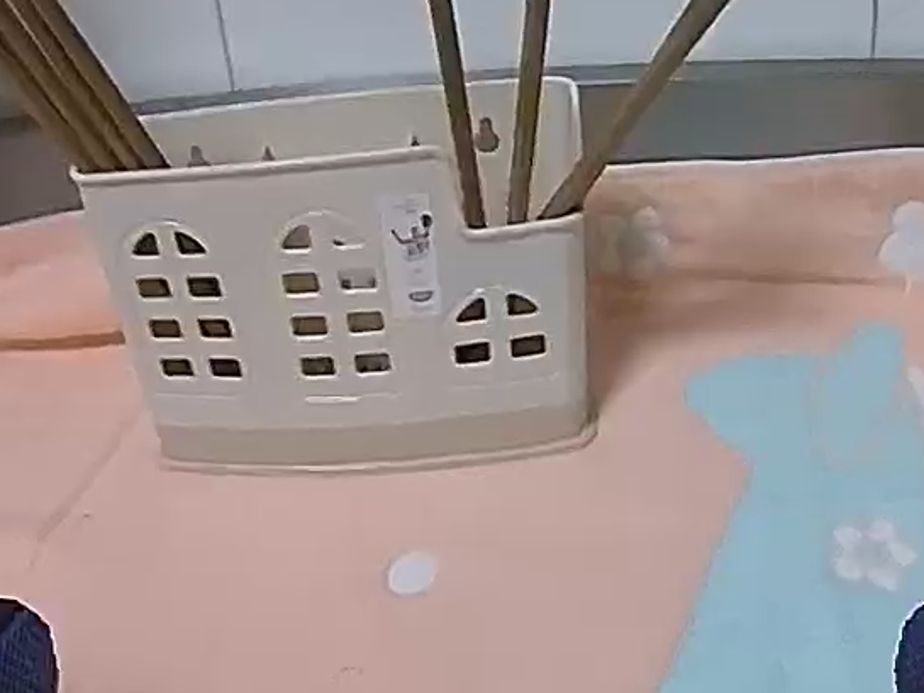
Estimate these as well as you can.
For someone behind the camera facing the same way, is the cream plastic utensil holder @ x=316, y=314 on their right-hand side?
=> no
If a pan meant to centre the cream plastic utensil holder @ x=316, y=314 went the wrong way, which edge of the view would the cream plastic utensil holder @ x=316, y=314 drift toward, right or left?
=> left
